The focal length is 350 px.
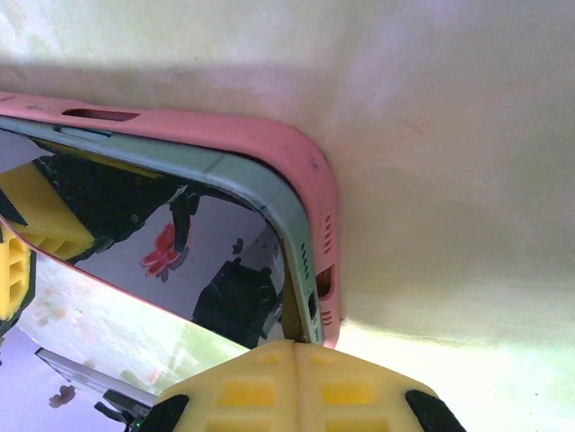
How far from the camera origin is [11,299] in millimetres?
171

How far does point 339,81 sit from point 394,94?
1.1cm

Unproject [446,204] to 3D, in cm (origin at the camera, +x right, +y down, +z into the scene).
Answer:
(3.2, -0.2, 7.1)

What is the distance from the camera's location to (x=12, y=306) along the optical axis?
0.173 m

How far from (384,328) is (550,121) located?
0.234 feet

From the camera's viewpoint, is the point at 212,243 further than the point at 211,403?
Yes

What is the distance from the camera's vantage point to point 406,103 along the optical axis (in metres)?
0.062

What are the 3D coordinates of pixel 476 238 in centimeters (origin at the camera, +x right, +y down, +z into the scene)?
(3.9, 0.5, 7.3)

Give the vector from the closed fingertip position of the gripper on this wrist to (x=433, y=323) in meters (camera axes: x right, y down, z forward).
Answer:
(0.037, -0.007, 0.002)

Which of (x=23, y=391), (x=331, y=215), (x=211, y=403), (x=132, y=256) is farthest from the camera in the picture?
(x=23, y=391)

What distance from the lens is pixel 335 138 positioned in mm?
73

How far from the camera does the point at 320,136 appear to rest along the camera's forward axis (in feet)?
0.244

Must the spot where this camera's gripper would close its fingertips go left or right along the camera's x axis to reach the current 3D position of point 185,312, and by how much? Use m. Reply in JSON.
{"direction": "left", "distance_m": 0.037}

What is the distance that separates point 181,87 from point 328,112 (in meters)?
0.037

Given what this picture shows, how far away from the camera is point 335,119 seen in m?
0.070

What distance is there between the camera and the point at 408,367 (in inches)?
4.48

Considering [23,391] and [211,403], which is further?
[23,391]

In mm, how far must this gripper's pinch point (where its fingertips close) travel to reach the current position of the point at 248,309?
18

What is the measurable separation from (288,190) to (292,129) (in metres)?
0.015

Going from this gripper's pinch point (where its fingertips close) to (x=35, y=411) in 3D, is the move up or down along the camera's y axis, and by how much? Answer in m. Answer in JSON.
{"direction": "down", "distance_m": 0.266}

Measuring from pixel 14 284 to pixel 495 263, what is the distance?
20.7cm

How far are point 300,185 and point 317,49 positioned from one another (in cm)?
2.5

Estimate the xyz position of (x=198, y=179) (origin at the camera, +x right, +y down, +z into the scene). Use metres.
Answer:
(-0.018, -0.007, 0.068)

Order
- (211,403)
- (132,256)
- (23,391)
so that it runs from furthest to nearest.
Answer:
(23,391) > (132,256) > (211,403)

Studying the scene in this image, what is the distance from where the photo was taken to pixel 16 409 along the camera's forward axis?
0.524 metres

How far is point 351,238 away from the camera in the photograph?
8.8 cm

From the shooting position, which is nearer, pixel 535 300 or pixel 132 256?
pixel 535 300
